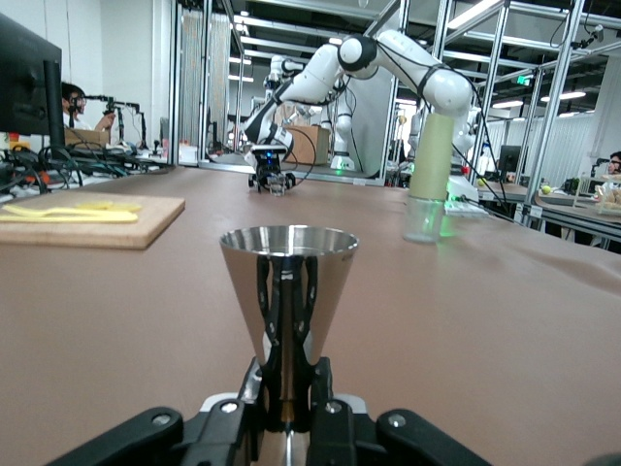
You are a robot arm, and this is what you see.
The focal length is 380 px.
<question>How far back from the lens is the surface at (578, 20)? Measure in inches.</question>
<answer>I'd say 62.8 in.</answer>
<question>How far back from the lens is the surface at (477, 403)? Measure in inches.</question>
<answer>I'd say 9.8 in.</answer>
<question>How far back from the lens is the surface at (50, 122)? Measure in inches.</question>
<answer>I'd say 46.7 in.</answer>
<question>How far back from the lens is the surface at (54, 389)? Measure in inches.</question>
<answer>I'd say 8.6 in.</answer>
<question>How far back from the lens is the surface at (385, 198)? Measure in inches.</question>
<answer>I'd say 55.7 in.</answer>
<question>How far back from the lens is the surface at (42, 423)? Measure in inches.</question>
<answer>I'd say 7.6 in.</answer>
